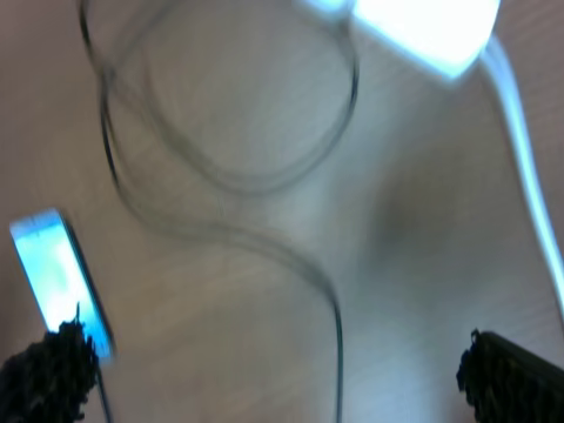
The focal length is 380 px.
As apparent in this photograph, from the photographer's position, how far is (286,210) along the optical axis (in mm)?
361

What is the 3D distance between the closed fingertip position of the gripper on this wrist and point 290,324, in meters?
0.293

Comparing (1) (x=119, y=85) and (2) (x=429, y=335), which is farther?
(1) (x=119, y=85)

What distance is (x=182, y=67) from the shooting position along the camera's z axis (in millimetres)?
363

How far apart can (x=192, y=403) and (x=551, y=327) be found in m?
0.362

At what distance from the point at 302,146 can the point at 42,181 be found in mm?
291

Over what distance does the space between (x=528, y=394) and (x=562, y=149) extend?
30.1 cm

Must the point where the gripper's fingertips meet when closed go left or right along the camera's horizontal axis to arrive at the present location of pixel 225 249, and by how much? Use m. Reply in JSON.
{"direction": "left", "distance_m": 0.058}

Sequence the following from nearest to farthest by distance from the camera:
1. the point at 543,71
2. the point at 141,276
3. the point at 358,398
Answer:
the point at 543,71
the point at 358,398
the point at 141,276

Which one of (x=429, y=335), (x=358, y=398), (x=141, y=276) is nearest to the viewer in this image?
(x=429, y=335)

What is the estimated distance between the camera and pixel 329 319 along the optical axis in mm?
368

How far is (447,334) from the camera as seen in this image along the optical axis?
34.4cm

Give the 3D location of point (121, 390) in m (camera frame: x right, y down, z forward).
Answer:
(-0.183, 0.205, 0.436)

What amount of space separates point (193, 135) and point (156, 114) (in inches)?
1.72

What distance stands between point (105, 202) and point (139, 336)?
0.494ft

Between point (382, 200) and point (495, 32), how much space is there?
0.529 feet

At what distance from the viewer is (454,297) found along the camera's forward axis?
0.338 m

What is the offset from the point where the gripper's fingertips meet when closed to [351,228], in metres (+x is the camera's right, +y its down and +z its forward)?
(0.063, -0.019, 0.254)

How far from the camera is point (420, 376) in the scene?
1.168 feet

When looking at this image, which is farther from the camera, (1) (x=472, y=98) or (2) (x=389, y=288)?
(2) (x=389, y=288)

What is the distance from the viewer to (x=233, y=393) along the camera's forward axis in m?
0.404

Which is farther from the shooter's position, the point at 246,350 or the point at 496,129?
the point at 246,350

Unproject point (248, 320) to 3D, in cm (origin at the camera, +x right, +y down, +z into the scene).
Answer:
(-3.4, 11.0, 38.7)

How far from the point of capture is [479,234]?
32.5 cm

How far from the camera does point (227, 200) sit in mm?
373

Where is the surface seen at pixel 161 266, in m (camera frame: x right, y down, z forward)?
(-0.126, 0.057, 0.400)

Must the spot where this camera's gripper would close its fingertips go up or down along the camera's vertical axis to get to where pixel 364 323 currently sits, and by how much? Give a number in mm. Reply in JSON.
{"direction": "down", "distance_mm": 72}
